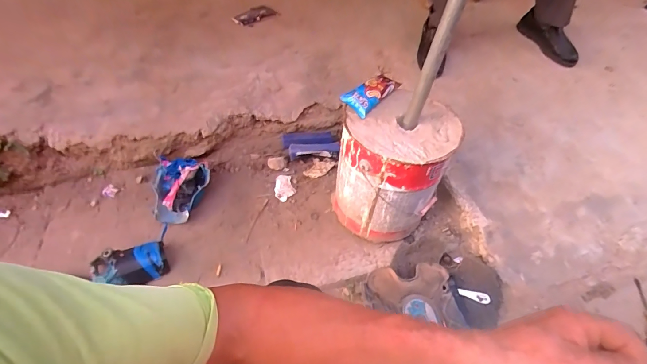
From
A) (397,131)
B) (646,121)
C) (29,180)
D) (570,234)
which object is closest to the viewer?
(397,131)

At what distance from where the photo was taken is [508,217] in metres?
1.016

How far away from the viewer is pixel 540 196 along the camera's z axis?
41.68 inches

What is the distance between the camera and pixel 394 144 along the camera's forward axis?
77.8 cm

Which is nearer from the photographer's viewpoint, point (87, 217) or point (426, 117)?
point (426, 117)

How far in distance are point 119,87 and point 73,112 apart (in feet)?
0.516

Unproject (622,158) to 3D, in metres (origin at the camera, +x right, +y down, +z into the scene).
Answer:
(1.021, -0.081, 1.173)

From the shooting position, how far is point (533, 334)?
0.890 feet

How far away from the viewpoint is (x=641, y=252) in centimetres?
101.3

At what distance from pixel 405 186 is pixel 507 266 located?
420 millimetres

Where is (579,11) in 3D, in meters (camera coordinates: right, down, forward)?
(1.172, -0.781, 1.572)

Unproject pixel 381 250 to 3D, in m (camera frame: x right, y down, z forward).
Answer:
(0.171, 0.201, 1.011)

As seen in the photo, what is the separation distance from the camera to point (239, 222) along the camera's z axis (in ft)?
3.591

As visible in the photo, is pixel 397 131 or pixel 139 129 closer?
pixel 397 131

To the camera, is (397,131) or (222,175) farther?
(222,175)

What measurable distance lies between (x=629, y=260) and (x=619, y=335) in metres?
0.981

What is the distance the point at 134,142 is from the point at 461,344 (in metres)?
1.109

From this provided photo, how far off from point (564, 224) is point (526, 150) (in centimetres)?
27.0

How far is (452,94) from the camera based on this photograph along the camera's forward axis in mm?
1273

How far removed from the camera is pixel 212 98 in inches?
46.64

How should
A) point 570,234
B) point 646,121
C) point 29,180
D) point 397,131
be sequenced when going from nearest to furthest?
point 397,131, point 570,234, point 29,180, point 646,121

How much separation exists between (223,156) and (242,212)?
9.24 inches

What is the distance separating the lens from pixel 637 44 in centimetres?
152.5
